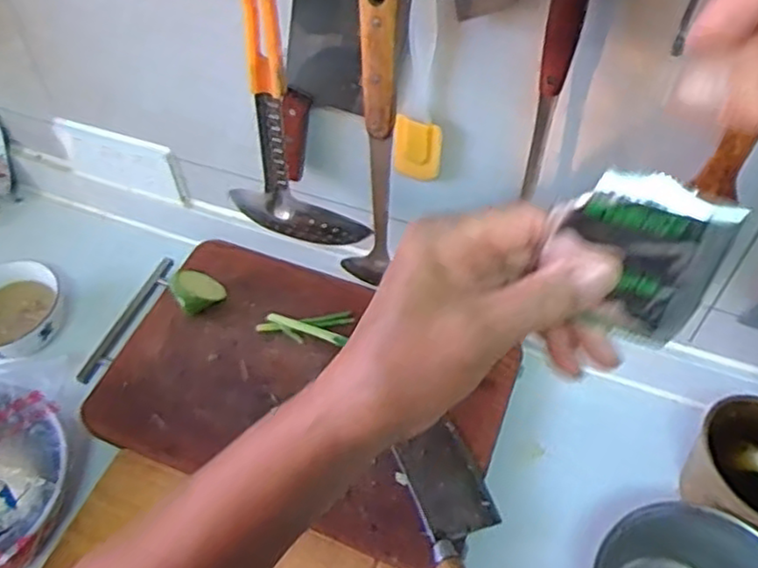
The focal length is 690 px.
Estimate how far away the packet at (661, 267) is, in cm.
28.1
